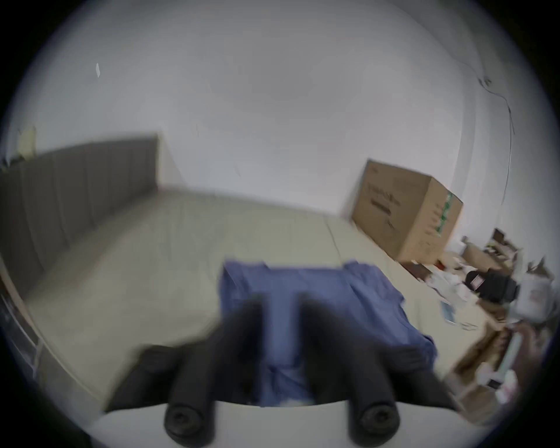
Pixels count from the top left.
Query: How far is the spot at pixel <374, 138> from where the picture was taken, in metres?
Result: Approximately 1.059 metres.
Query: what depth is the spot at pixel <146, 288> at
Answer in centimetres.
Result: Approximately 32.9 centimetres.
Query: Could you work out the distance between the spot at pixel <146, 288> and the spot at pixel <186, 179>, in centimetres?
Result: Approximately 90.7 centimetres.
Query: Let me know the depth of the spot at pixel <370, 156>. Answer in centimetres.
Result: Approximately 111.7 centimetres.
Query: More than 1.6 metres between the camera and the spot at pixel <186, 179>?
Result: No.
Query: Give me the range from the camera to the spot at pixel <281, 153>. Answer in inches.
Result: Approximately 41.4 inches.
